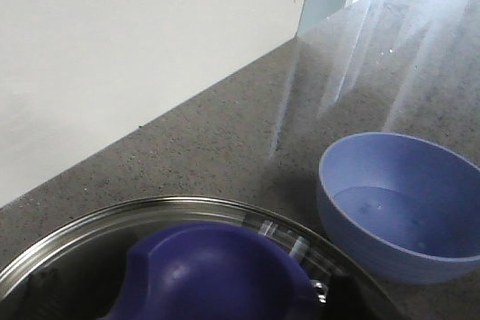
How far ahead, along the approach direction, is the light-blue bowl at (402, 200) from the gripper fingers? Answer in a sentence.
Depth-wise, along the approach, the light-blue bowl at (402, 200) lies in front of the fingers by 28.9 cm.

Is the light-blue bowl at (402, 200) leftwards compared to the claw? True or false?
False.

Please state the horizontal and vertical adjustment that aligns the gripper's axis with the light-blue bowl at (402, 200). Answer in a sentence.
In the gripper frame, pointing the fingers straight at the light-blue bowl at (402, 200) calls for a shift of 19.8 cm to the right and 9.9 cm down.

